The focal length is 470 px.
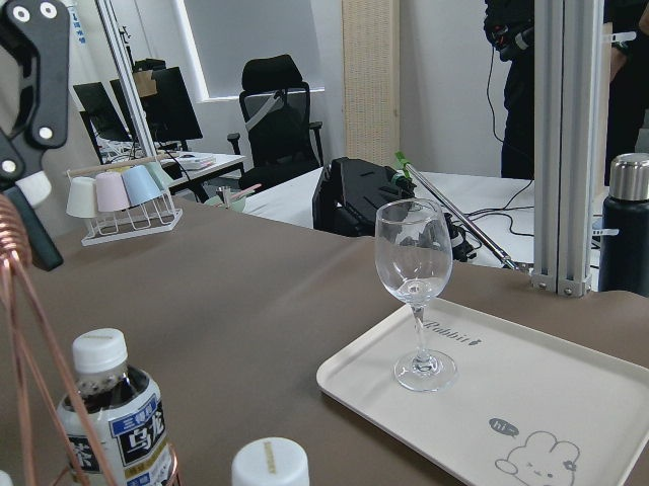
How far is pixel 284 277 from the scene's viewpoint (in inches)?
31.83

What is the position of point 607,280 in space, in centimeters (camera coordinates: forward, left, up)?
(71.7, -43.2, -6.1)

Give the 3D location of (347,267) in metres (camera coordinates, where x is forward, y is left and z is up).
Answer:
(0.804, -0.037, -0.045)

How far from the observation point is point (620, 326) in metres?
0.54

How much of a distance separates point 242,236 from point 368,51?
2.08m

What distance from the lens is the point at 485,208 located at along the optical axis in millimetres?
1213

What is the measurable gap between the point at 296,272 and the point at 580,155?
47.1 cm

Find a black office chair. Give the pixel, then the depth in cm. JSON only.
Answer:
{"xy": [274, 100], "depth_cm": 328.6}

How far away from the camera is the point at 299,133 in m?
3.32

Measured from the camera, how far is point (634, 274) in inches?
27.06

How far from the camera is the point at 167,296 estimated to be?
824 mm

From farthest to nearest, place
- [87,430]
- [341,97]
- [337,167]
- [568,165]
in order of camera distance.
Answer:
[341,97] > [337,167] > [568,165] > [87,430]

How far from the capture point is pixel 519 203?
1.21m

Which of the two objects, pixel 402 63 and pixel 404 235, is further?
pixel 402 63

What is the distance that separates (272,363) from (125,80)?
3.394 feet

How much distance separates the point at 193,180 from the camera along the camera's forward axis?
2156 mm

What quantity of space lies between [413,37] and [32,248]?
9.314 feet

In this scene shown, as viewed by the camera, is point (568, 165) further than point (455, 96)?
No
